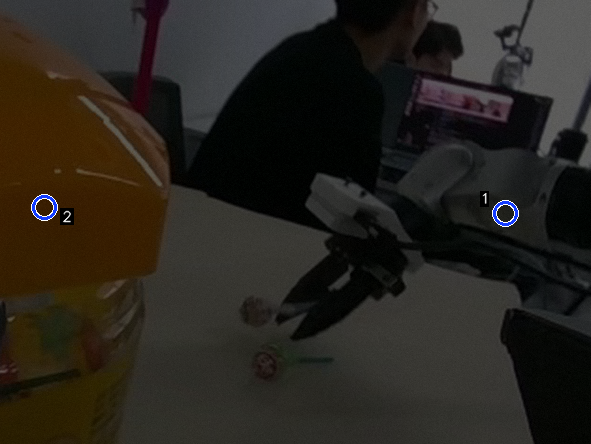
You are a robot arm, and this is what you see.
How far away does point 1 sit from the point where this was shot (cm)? 52.0 centimetres.
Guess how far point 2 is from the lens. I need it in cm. 11.7 centimetres.
